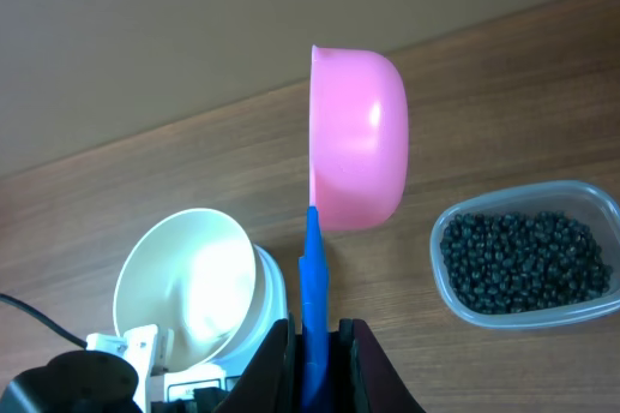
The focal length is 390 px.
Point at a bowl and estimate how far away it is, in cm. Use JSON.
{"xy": [572, 197], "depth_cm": 35.4}
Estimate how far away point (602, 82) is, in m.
0.45
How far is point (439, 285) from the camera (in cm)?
34.6
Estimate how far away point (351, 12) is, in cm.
51.5
